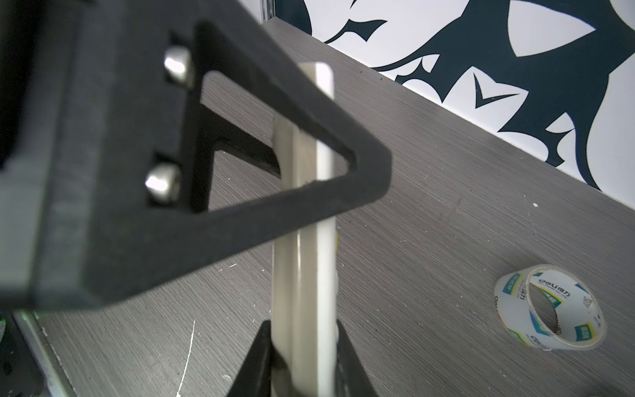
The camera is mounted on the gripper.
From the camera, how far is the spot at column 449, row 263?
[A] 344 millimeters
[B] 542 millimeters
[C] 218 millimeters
A
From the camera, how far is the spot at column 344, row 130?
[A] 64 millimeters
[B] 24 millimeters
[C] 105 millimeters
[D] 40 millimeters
A
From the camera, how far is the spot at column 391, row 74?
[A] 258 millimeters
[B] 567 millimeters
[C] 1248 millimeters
B
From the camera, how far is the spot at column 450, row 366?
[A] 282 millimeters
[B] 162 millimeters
A
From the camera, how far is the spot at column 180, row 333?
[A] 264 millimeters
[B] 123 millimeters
A
